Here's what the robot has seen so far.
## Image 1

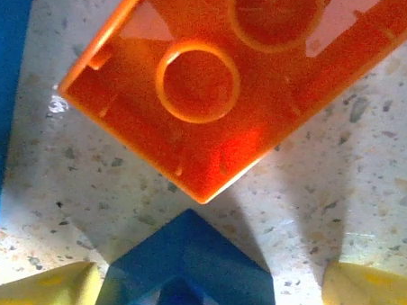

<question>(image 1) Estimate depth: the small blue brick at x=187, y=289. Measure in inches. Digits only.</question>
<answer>2.8</answer>
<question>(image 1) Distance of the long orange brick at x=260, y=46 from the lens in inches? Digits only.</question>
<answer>2.0</answer>
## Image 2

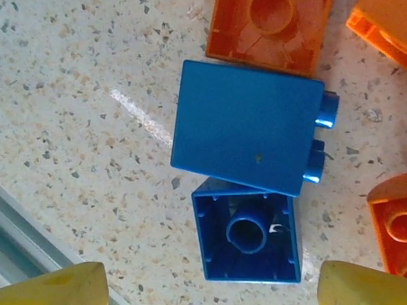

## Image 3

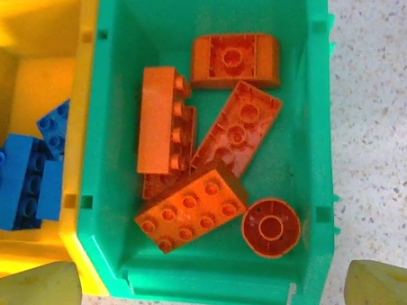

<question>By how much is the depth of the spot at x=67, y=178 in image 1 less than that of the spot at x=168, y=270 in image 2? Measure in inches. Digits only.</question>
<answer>2.8</answer>
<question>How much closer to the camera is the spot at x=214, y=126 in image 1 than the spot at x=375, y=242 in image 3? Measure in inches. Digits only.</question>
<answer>6.1</answer>
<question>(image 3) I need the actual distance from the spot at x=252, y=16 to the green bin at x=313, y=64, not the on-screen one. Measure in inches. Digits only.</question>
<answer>2.4</answer>
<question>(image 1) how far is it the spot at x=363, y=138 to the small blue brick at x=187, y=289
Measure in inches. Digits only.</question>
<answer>1.8</answer>
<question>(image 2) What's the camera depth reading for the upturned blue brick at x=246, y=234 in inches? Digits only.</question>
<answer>4.6</answer>
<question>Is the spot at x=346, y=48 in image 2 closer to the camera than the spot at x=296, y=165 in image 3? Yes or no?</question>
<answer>Yes</answer>
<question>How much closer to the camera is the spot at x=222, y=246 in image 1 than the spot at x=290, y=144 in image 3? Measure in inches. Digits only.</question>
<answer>5.9</answer>
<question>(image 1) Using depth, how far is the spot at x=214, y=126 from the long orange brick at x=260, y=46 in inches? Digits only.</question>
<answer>0.7</answer>
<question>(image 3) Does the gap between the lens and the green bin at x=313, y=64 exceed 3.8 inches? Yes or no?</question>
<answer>Yes</answer>
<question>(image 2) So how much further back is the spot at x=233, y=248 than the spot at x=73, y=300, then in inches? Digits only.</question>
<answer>1.9</answer>
